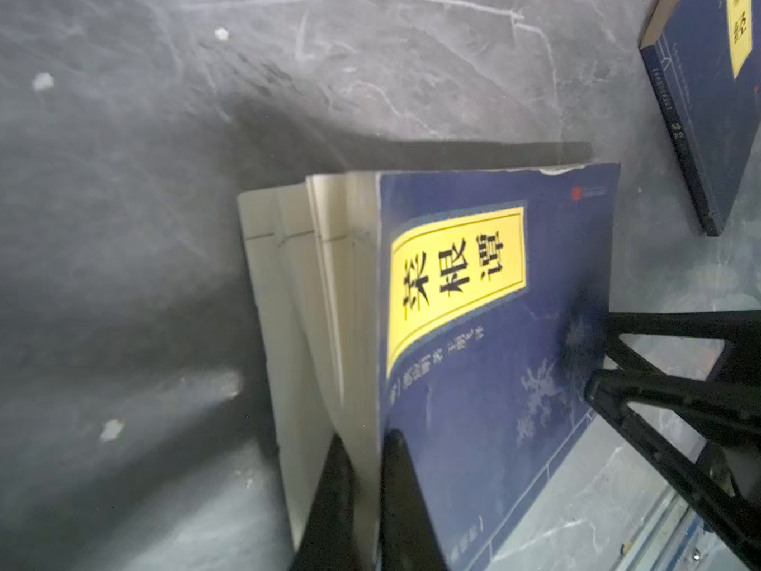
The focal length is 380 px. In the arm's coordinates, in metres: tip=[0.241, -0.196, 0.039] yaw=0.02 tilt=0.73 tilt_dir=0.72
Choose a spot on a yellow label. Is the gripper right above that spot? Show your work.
Yellow label: pixel (455, 259)
Spot straight below the gripper: (314, 409)
Offset right in the picture ≈ 0.035 m
Offset up in the picture ≈ 0.044 m
Picture right, in the arm's axes = (cos(yaw), sin(yaw)) = (cos(0.02), sin(0.02)) = (1.000, 0.020)
Picture up, in the arm's axes = (-sin(yaw), cos(yaw)) = (-0.020, 1.000)
Move = offset right × picture right + offset up × picture up = 0.035 × (1.000, 0.020) + 0.044 × (-0.020, 1.000) = (0.034, 0.045) m
Target = tip + move = (0.241, -0.196) + (0.034, 0.045) = (0.275, -0.151) m
Distance to move = √(0.034² + 0.045²) = 0.056 m
Lined up (within 0.02 m)? 0.056 ≥ 0.02, so no
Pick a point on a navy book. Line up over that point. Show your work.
Navy book: pixel (702, 45)
Spot straight below the gripper: (314, 409)
Offset right in the picture ≈ 0.275 m
Offset up in the picture ≈ 0.169 m
Picture right, in the arm's axes = (cos(yaw), sin(yaw)) = (cos(0.02), sin(0.02)) = (1.000, 0.020)
Picture up, in the arm's axes = (-sin(yaw), cos(yaw)) = (-0.020, 1.000)
Move = offset right × picture right + offset up × picture up = 0.275 × (1.000, 0.020) + 0.169 × (-0.020, 1.000) = (0.272, 0.175) m
Target = tip + move = (0.241, -0.196) + (0.272, 0.175) = (0.513, -0.021) m
Distance to move = √(0.272² + 0.175²) = 0.323 m
Lined up to begin with (within 0.02 m)? 0.323 ≥ 0.02, so no
